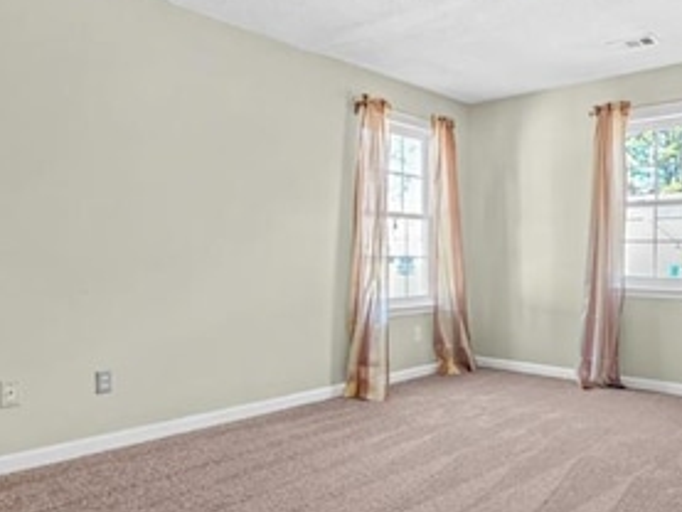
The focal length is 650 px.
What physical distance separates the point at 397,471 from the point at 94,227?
6.43 feet

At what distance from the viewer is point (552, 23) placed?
373 centimetres

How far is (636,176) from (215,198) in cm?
307

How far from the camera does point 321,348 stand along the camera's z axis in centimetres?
457

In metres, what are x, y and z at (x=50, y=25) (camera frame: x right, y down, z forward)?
(-1.35, -1.12, 3.46)

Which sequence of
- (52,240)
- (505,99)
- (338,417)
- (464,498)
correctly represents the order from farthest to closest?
(505,99), (338,417), (52,240), (464,498)

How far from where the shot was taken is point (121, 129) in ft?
12.1

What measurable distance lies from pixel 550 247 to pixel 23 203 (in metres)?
3.68

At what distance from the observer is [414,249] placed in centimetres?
538

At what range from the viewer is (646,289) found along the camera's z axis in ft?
14.9

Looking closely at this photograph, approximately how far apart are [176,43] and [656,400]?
12.4 ft

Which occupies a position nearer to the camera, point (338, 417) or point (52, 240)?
point (52, 240)

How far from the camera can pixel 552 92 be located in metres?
5.17

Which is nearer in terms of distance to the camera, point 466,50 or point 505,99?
point 466,50

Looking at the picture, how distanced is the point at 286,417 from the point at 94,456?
1073 millimetres

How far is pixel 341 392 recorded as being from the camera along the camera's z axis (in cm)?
463

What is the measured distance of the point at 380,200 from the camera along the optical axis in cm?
475

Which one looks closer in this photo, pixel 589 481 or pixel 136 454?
pixel 589 481

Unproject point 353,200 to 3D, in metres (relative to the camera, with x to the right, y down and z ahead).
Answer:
(0.13, -0.40, 4.74)

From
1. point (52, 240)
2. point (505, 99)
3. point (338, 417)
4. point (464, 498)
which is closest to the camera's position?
point (464, 498)

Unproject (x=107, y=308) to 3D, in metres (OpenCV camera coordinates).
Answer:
(-1.15, 0.27, 3.64)

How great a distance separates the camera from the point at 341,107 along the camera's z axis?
4.73m

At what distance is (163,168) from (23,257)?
840mm
